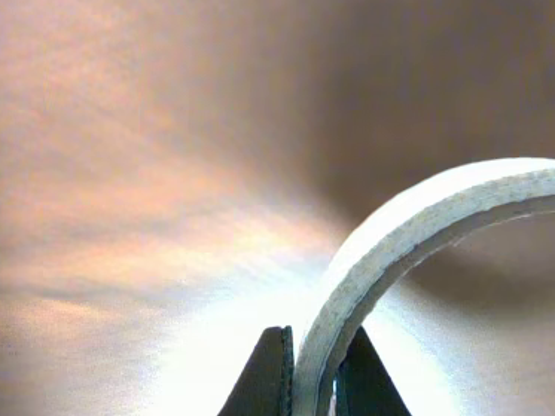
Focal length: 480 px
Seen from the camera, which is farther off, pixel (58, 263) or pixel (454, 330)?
Pixel (58, 263)
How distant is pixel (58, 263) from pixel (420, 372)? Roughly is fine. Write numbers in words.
Five inches
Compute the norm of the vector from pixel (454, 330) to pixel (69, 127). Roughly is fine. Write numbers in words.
Six inches
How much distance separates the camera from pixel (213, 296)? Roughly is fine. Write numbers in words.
Seven inches
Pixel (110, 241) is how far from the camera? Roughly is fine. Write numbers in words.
Seven inches
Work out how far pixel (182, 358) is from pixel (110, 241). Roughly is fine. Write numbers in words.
Two inches
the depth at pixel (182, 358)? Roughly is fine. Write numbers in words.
Seven inches
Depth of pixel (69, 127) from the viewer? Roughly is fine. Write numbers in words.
Seven inches
